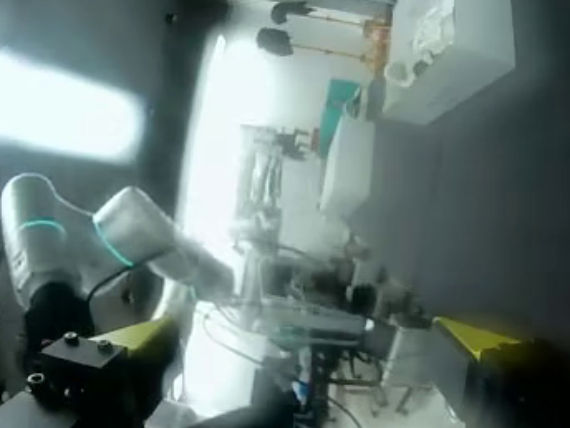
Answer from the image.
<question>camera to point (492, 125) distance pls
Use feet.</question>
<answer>1.4 feet</answer>
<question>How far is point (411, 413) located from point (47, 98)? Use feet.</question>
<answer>9.9 feet</answer>
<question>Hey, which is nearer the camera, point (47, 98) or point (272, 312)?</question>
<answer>point (47, 98)</answer>
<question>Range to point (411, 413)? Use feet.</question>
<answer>6.7 feet</answer>
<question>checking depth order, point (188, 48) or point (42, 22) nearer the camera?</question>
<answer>point (42, 22)</answer>
